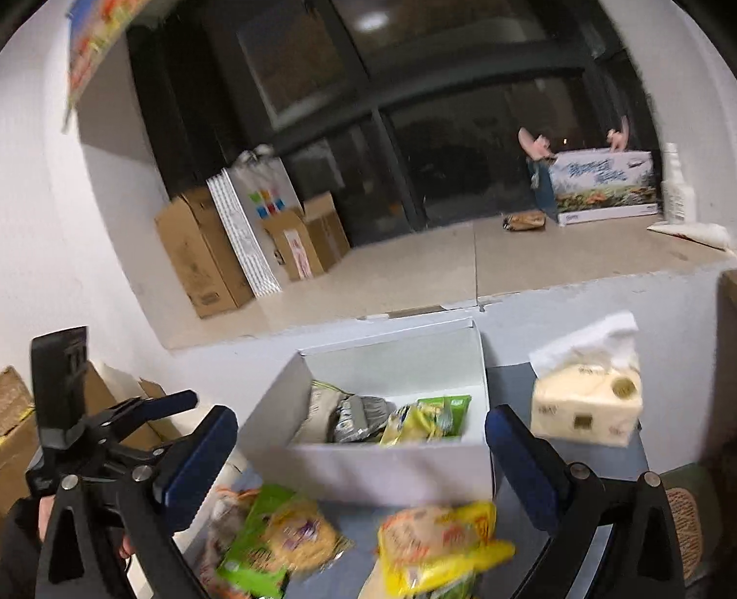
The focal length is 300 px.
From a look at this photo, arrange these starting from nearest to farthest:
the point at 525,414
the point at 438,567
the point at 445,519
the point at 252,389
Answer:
the point at 438,567
the point at 445,519
the point at 525,414
the point at 252,389

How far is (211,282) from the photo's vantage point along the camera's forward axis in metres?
0.83

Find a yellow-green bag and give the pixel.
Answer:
(420, 419)

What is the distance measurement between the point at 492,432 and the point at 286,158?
43.48 inches

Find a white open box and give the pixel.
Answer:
[393,465]

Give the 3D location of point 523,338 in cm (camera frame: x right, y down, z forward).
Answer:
(23.3, 5.5, 40.6)

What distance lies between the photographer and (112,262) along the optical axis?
0.69m

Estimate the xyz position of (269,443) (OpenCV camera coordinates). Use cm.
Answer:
(-13.3, 19.2, 35.4)

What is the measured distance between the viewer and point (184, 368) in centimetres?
78.3

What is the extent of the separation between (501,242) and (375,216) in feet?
1.64

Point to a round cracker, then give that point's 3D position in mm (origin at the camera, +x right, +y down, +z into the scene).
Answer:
(276, 536), at (-101, 261, 244)

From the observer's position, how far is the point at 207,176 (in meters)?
1.03

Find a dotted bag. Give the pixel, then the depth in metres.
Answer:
(252, 229), 0.796 metres

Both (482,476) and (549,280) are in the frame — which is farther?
(549,280)

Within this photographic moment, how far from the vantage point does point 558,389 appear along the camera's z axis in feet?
0.87

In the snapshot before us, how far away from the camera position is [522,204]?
798mm

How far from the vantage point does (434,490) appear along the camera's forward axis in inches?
9.96

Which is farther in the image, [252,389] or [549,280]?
[252,389]

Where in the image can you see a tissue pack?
(586, 409)

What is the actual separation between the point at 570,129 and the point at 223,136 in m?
1.29

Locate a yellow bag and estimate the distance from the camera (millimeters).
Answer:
(437, 536), 199 millimeters

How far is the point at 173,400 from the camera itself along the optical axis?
221mm

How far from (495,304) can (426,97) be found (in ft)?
2.32
